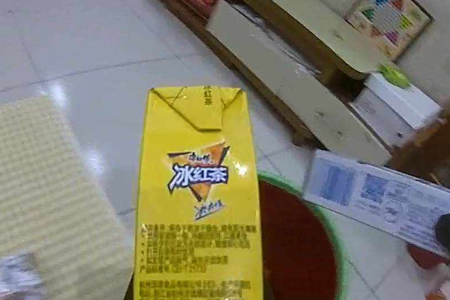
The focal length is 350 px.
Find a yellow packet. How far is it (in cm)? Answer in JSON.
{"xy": [197, 277], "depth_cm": 9.2}
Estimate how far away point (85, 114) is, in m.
1.052
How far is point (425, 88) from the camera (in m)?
1.155
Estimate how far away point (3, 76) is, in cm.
103.6
